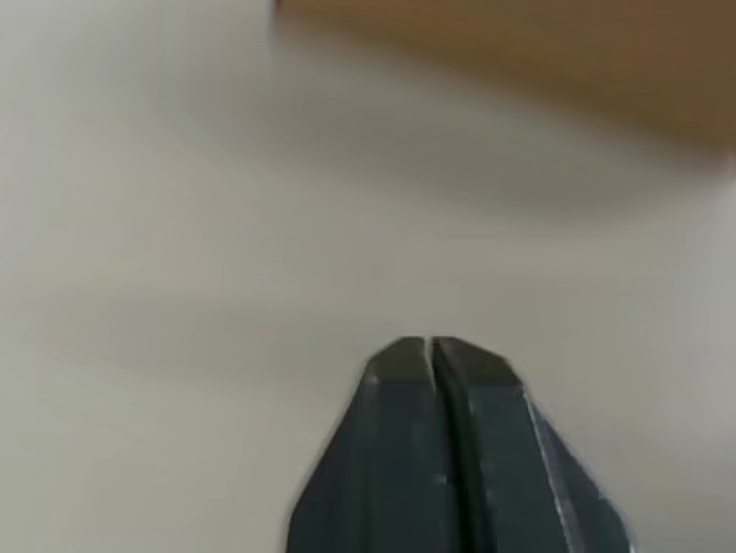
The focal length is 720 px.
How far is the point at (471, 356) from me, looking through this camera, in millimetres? 81 mm
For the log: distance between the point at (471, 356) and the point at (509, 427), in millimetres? 15 mm
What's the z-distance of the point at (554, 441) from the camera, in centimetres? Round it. 7 cm
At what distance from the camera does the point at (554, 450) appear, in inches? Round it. 3 in
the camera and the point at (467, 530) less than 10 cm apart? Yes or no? yes
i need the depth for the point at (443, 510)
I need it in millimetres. 59 mm
